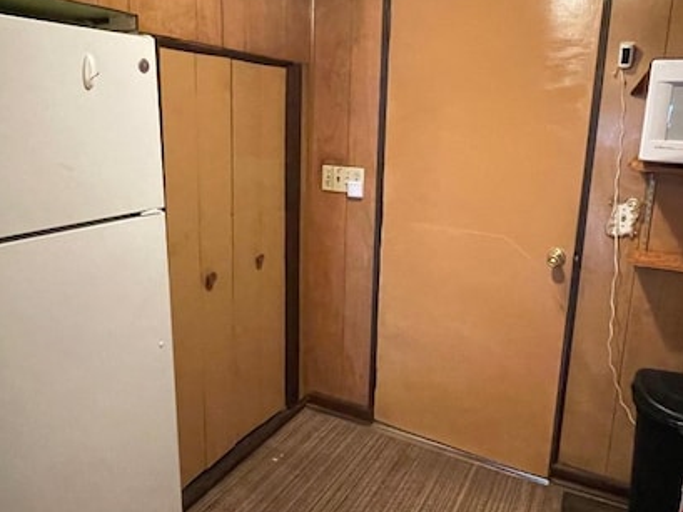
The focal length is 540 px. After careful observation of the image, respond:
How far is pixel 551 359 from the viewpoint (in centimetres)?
227

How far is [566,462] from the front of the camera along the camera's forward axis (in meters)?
2.35

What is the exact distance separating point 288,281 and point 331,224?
0.36 metres

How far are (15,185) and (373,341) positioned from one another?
1815 millimetres

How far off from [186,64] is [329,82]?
823mm

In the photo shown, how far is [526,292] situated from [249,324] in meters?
1.24

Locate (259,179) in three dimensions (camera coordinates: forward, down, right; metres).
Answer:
(2.40, -0.34, -0.36)

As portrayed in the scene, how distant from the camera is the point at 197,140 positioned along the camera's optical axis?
2.02m

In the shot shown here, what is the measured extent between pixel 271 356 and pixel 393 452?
753 millimetres

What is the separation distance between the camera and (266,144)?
2.40 m

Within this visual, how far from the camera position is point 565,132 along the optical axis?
2.06 m

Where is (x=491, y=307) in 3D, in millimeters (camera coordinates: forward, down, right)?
(2360, 227, 669)

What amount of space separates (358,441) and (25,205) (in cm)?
194

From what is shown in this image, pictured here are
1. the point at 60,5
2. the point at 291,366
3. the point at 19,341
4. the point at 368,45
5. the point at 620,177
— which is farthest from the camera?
the point at 291,366

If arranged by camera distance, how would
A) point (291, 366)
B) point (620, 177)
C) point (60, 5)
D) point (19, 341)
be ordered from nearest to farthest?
point (19, 341), point (60, 5), point (620, 177), point (291, 366)

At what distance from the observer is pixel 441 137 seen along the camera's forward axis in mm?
2322

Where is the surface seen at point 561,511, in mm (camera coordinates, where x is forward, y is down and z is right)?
(2218, 1050, 912)

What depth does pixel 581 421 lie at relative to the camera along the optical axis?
2276 mm

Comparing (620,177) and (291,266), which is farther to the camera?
(291,266)

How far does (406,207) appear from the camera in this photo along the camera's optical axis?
2.49 m

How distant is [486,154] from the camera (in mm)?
2240

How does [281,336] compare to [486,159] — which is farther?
[281,336]

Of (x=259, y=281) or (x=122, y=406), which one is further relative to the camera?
(x=259, y=281)
